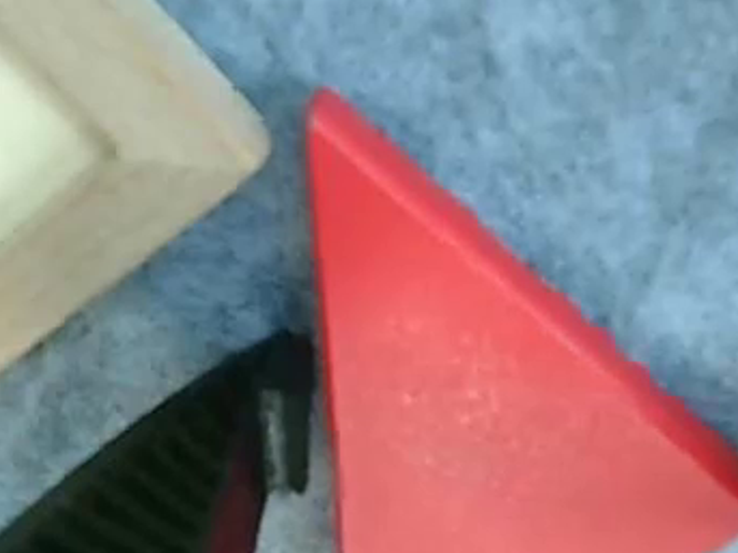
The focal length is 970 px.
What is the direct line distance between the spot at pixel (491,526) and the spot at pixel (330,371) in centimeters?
Around 2.7 cm.
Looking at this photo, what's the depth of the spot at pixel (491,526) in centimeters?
The spot at pixel (491,526) sits about 11.2 cm away.
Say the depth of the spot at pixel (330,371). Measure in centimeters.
About 10.4 cm.
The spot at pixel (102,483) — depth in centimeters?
It's roughly 9.4 cm from the lens.
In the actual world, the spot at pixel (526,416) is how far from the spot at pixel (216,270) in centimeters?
That's roughly 3.7 cm.
